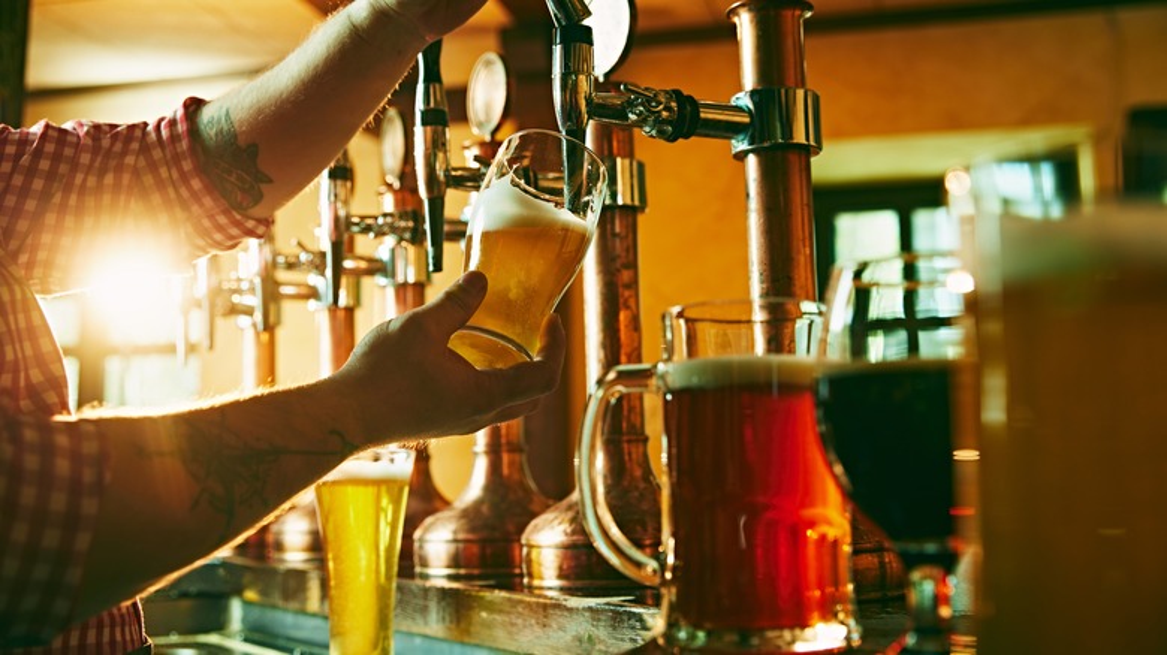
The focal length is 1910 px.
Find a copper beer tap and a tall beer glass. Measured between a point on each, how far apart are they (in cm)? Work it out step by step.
Copper beer tap: pixel (626, 432), depth: about 160.0 cm
Tall beer glass: pixel (528, 241), depth: about 131.2 cm
Offset in the image plane: about 16.5 cm
Depth offset = 160.0 - 131.2 = 28.8 cm
Distance = sqrt(offset in the image plane^2 + depth offset^2) = sqrt(16.5^2 + 28.8^2) = 33.2 cm
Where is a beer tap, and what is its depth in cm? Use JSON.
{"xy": [497, 447], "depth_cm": 180.8}
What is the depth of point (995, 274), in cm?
98.9
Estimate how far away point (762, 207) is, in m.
1.402
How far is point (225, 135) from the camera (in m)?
1.694
